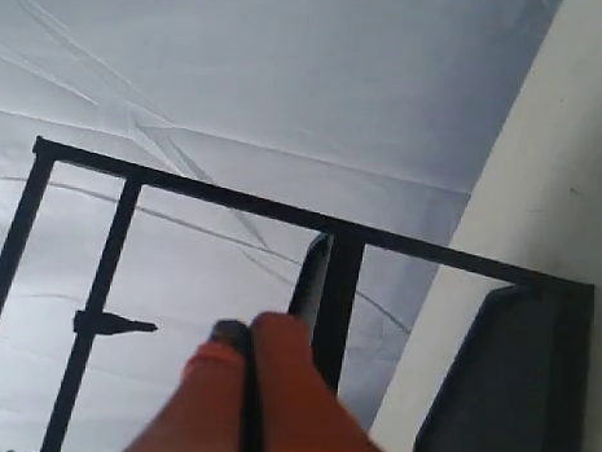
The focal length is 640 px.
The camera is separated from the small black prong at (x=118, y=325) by 40 centimeters.
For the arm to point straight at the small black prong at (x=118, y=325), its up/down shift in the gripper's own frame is 14 centimeters down.
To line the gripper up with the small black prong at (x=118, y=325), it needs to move 8 centimeters left.
